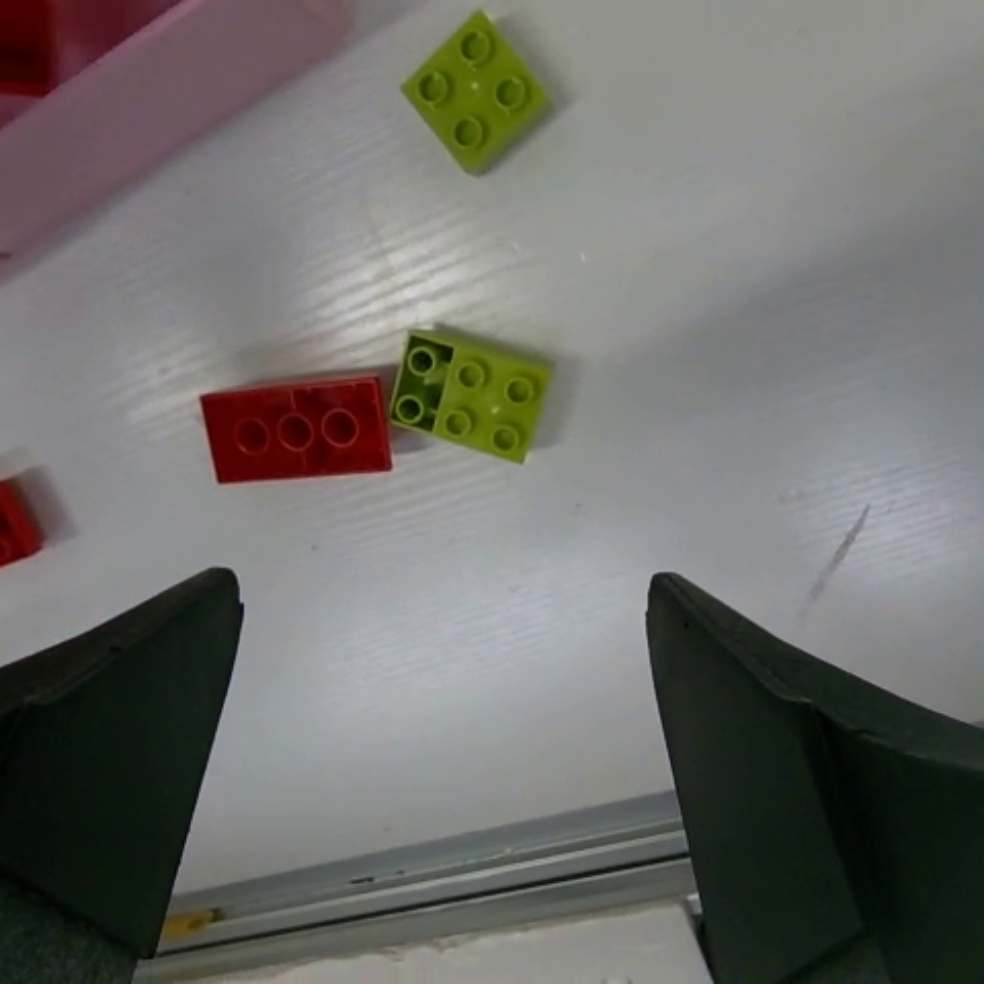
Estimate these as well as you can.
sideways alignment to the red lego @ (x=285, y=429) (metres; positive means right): -0.058
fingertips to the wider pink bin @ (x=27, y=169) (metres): 0.181
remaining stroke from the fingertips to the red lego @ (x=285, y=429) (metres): 0.108
